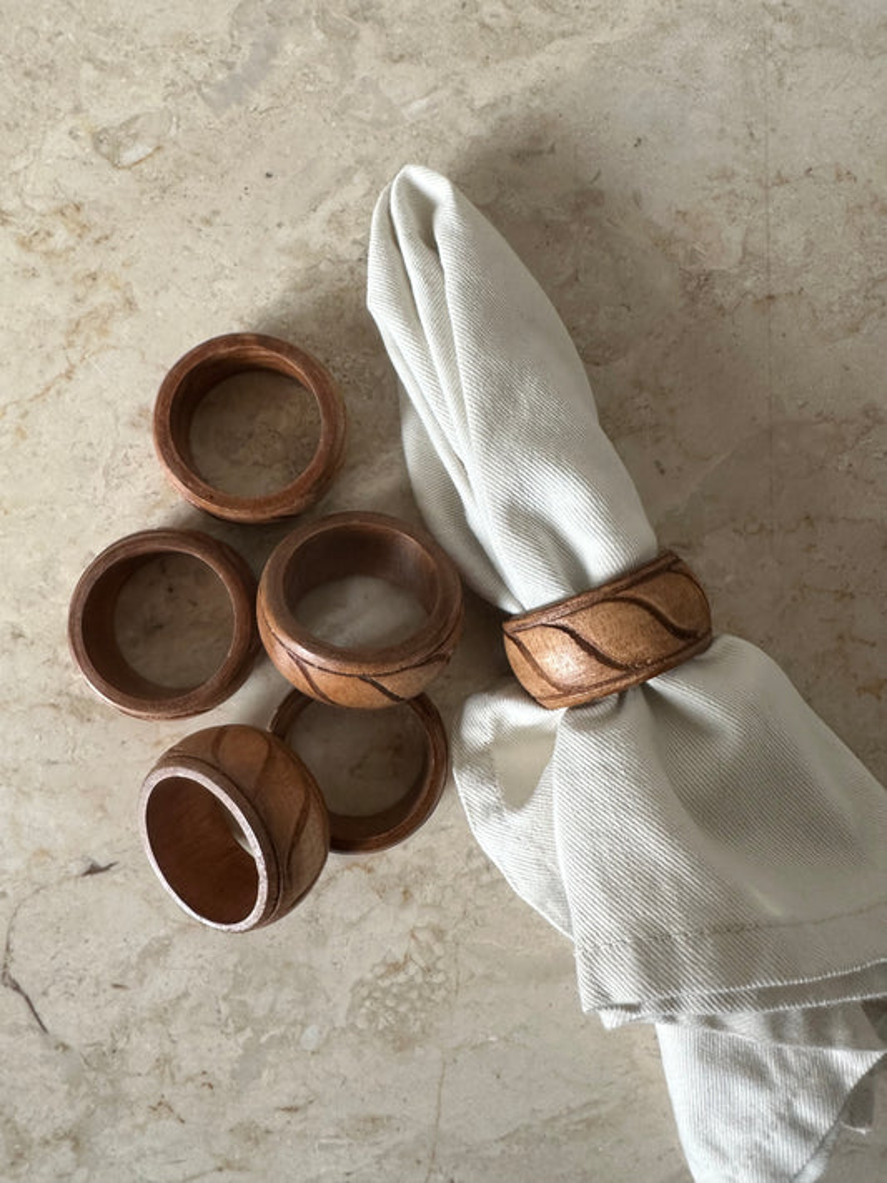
The wooden napkin ring at pixel (609, 634) lies at roughly 32 cm from the camera.
The spot at (356, 168) has a depth from the camera of 37 cm.
The distance from the camera to the spot at (308, 950) is 37 cm.
Seen from the camera, the spot at (453, 897) lies at a depth of 38 cm.
By my estimate, the spot at (495, 55) is 37 cm from the camera.
